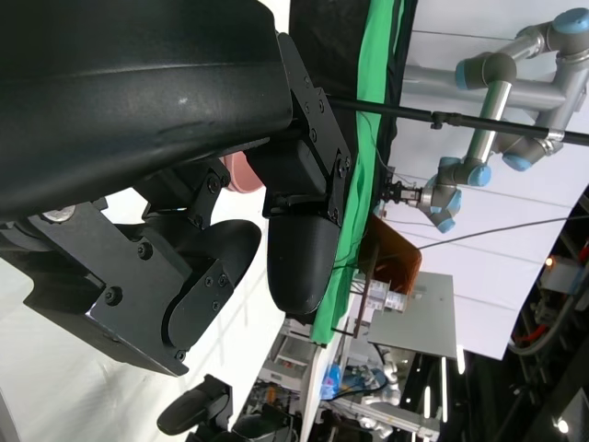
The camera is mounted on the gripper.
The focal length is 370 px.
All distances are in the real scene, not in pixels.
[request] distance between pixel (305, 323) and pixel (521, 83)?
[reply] I get 1.362m.
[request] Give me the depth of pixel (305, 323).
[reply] That's 1.166m.
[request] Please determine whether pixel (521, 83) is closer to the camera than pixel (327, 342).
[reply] no
